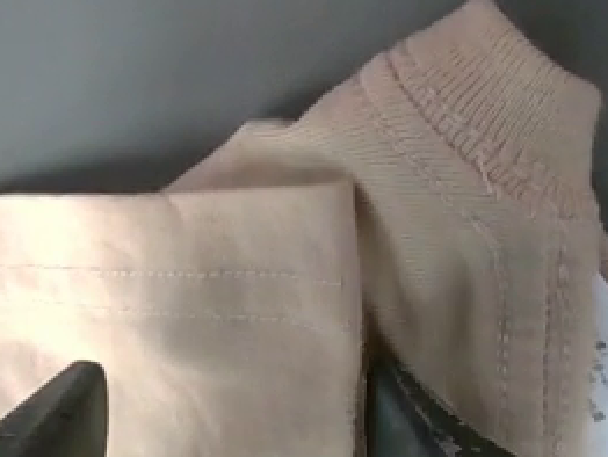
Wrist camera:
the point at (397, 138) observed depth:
5.4 inches
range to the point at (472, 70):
5.2 inches
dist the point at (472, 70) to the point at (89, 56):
2.9 inches
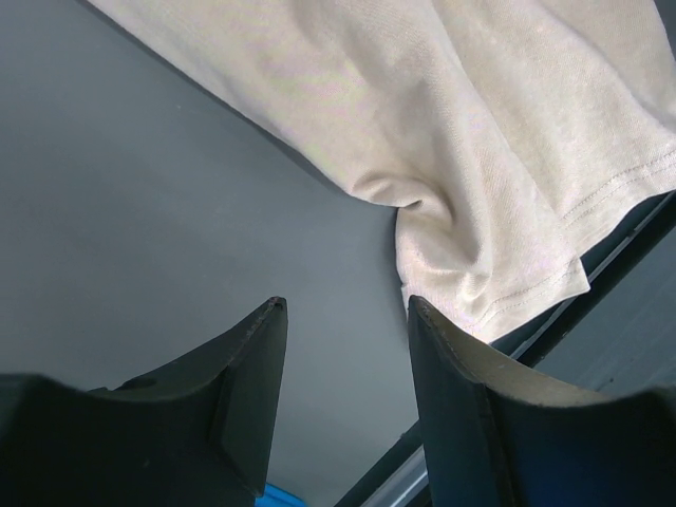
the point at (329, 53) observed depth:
6.9 inches
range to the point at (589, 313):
10.6 inches
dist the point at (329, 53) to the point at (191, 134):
2.8 inches
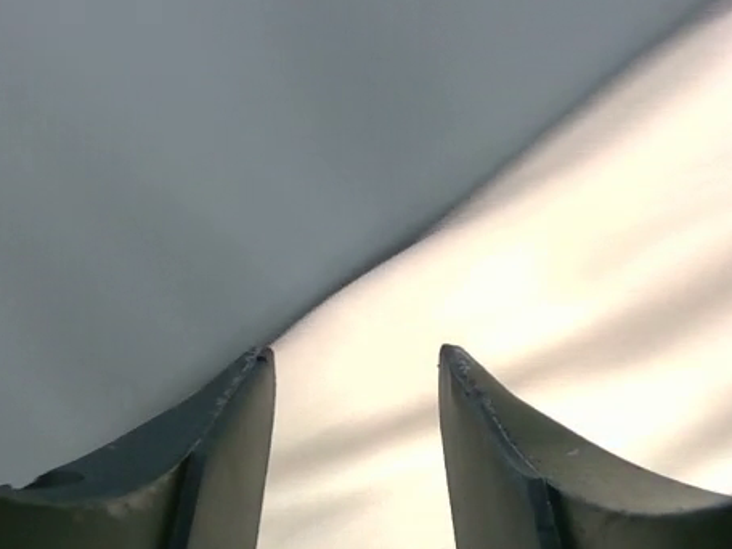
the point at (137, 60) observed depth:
8.8 inches
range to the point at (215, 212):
9.2 inches
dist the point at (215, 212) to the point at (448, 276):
3.5 inches
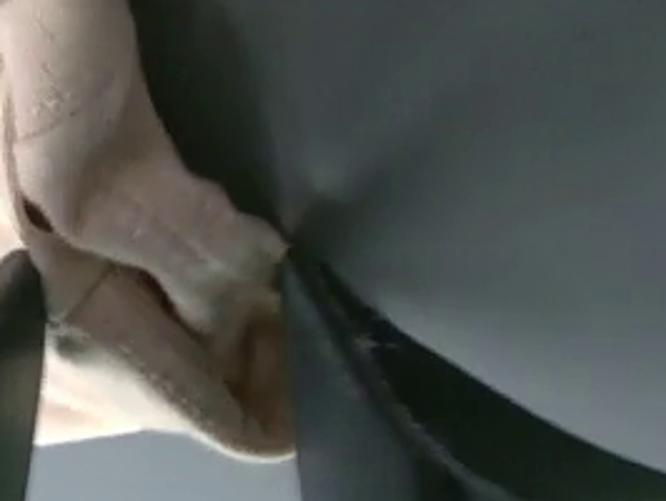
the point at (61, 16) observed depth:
4.5 inches
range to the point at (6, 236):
6.6 inches
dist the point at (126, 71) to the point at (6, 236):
2.2 inches
